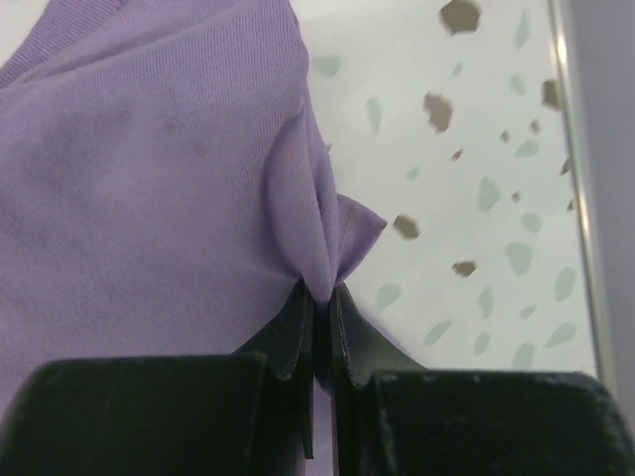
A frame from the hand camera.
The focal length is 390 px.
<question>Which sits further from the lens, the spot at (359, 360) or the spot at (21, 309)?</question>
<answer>The spot at (21, 309)</answer>
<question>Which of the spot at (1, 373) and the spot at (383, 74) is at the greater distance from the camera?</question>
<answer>The spot at (383, 74)</answer>
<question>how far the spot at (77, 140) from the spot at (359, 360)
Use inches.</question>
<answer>4.1 in</answer>
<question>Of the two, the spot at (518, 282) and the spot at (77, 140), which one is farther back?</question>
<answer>The spot at (518, 282)</answer>
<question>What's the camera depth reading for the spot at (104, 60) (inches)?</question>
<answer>4.5 in</answer>
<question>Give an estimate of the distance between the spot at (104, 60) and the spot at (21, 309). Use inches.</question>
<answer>3.2 in</answer>
